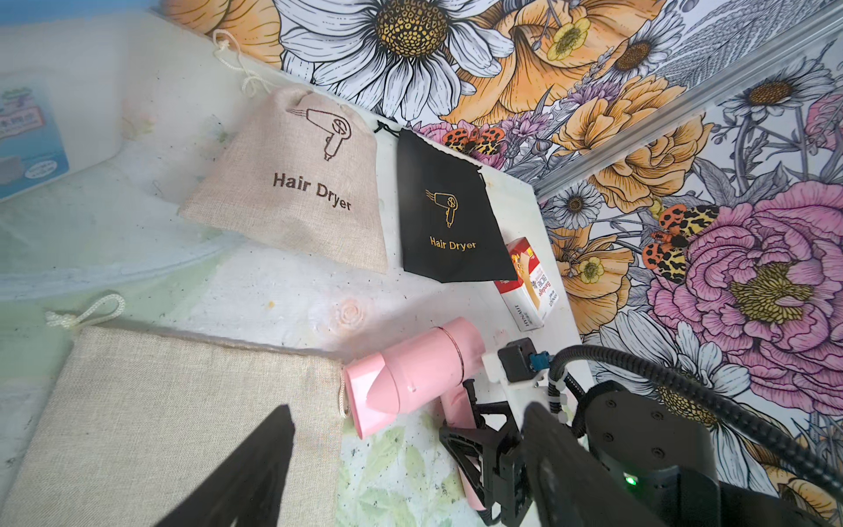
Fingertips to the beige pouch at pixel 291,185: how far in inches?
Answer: 9.6
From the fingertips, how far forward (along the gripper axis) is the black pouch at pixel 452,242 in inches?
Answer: 15.5
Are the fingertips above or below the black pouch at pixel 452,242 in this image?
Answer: below
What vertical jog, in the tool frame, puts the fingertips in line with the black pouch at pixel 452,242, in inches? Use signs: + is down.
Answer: 4.7
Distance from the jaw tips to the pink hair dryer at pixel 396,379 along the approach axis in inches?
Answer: 5.5
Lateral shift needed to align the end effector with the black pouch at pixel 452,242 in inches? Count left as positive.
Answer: -2.7
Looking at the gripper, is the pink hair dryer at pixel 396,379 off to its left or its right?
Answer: left
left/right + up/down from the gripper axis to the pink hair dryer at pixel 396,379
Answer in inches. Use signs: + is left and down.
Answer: (0.6, 5.5)
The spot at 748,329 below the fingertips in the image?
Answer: no
